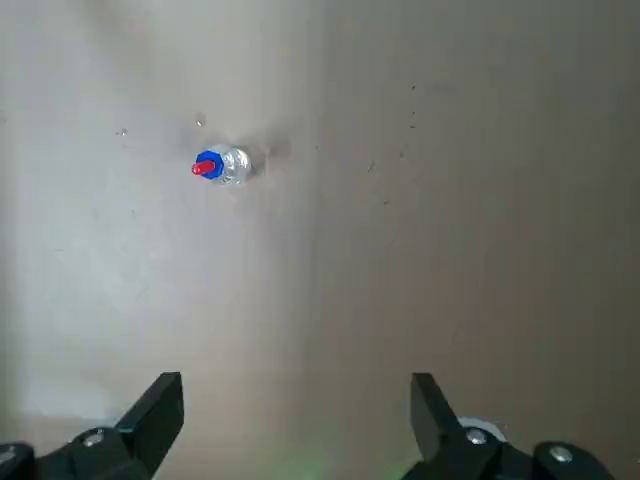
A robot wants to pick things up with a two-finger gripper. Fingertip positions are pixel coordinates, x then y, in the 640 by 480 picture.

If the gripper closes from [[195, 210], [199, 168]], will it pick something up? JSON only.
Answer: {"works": false, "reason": "finger_hits_object"}

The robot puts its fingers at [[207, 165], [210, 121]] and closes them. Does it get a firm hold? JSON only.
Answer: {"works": false, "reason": "finger_hits_object"}

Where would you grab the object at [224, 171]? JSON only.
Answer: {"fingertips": [[218, 187], [220, 144]]}

